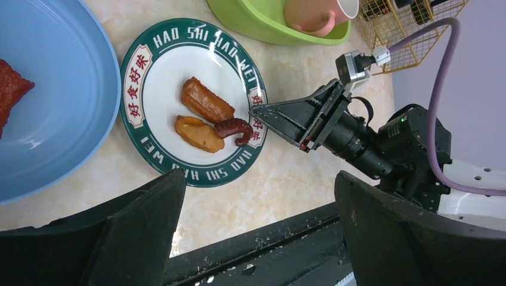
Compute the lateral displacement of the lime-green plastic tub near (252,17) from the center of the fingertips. 0.6 cm to the left.
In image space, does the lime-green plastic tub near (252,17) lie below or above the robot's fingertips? Above.
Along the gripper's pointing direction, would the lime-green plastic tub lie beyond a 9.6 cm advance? yes
